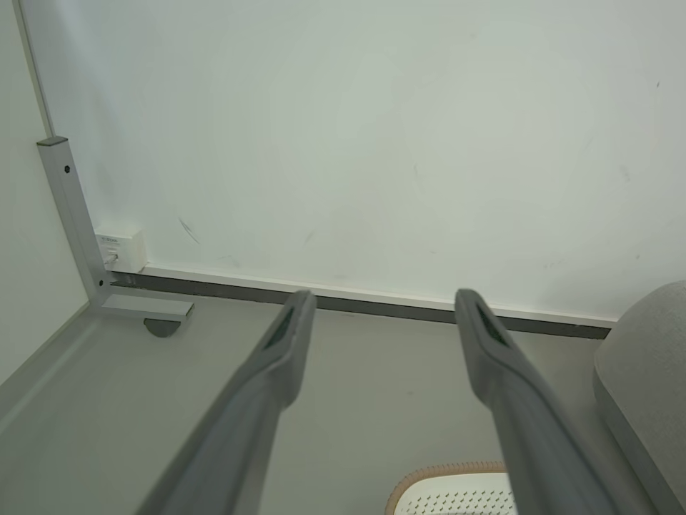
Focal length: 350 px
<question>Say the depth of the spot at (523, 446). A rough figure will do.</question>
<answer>6 cm</answer>
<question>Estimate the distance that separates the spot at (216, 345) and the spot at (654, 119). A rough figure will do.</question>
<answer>97 cm</answer>
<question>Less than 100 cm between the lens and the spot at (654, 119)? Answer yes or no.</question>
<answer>yes</answer>
